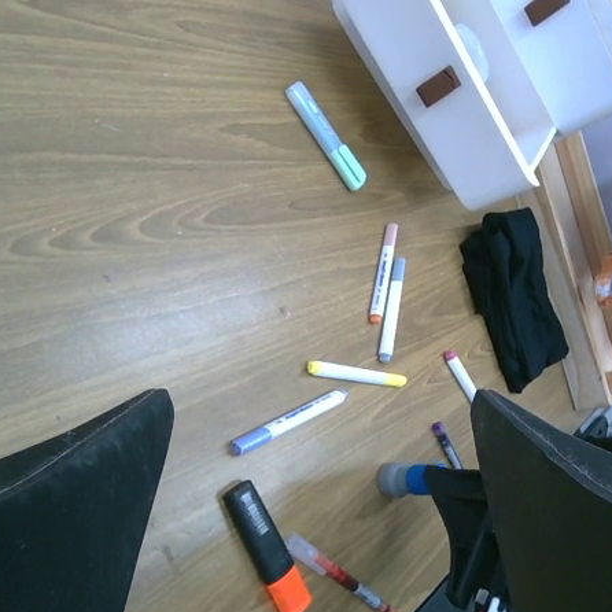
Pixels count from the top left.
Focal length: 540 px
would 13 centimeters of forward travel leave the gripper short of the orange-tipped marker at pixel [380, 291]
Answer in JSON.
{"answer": true}

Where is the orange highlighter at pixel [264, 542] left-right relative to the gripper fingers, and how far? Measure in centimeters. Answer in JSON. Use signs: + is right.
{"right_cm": -5.1}

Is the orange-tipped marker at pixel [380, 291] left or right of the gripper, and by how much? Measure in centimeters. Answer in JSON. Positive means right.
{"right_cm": 4.6}

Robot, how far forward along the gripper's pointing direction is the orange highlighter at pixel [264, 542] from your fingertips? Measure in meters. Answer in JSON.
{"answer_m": 0.053}

